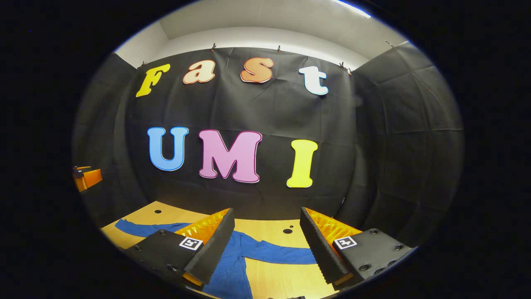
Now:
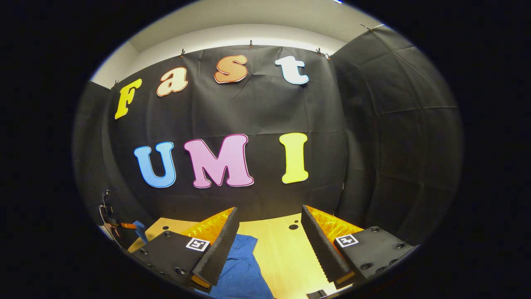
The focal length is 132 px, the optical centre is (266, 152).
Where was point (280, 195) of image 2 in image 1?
[282, 198]
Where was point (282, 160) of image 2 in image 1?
[290, 164]
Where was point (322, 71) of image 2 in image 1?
[342, 85]
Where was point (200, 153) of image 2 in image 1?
[213, 143]
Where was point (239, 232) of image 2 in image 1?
[234, 229]
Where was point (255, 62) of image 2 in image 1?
[280, 67]
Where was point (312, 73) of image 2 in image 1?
[332, 85]
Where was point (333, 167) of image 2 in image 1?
[337, 179]
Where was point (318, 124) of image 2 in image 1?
[330, 136]
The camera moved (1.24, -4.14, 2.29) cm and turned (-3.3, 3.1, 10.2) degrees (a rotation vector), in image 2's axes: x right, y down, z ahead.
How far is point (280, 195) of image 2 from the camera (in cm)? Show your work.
In image 1: (282, 198)
Lens distortion: too large to triangulate
Depth ≈ 74.9 cm
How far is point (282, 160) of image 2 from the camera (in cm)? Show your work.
In image 1: (290, 164)
Lens distortion: small
With the camera's turn undone = (290, 164) rotated by (3.3, -3.1, -10.2) degrees = (284, 153)
Parallax in y = 153 - 160 = -7 px, too small to triangulate
Depth ≈ 72.7 cm
